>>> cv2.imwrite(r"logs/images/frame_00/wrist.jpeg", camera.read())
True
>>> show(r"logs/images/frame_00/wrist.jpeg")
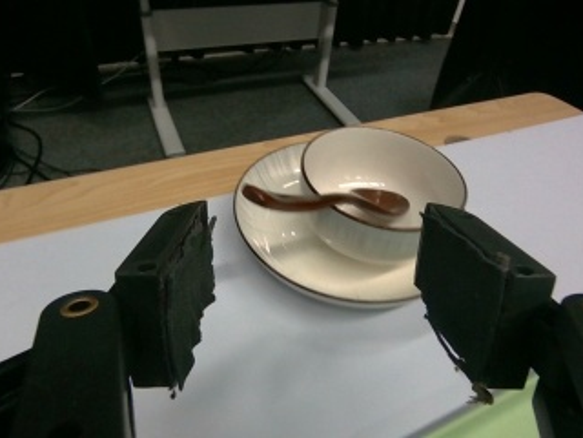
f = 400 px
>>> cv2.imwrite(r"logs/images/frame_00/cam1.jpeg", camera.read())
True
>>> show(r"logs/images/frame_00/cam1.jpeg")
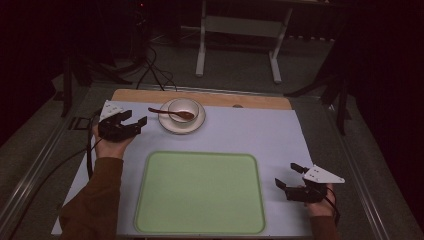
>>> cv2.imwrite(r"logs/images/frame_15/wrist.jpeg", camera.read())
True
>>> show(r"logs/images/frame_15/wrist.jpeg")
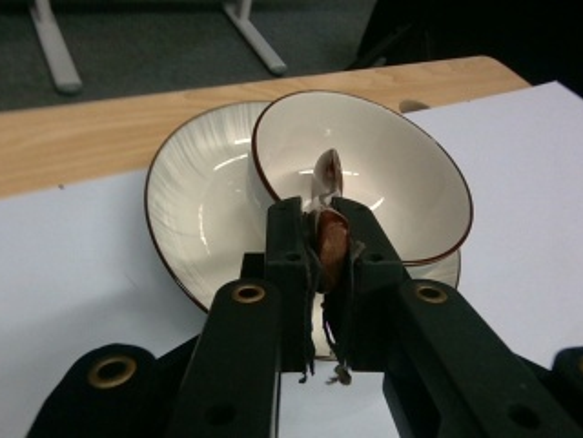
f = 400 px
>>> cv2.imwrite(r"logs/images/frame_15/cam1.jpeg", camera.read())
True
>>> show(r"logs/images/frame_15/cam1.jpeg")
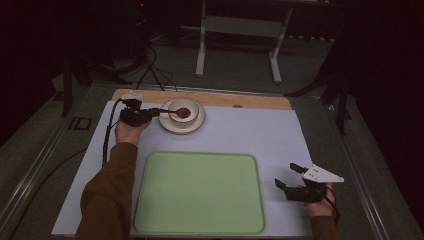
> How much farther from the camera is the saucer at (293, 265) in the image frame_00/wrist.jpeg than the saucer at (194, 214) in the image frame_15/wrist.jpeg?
6.7 cm
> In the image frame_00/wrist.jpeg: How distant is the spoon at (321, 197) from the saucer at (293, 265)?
7.6 cm
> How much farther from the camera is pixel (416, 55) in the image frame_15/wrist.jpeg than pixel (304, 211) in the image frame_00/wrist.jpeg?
119.5 cm
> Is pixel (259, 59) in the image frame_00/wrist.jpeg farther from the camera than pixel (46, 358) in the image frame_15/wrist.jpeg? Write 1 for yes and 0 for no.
1
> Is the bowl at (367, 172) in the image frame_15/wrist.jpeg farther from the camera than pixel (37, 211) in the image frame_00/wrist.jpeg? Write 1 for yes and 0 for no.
0
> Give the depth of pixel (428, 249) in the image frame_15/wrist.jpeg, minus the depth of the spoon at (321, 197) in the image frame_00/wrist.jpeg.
-4.2 cm
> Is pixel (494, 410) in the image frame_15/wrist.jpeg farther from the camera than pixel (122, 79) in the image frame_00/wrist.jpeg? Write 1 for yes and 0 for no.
0
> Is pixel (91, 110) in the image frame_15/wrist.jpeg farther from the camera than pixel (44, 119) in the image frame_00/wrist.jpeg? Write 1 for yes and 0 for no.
0
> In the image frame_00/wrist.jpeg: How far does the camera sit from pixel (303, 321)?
26.7 cm
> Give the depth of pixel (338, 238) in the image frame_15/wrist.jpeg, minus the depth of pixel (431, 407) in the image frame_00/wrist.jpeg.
-14.2 cm
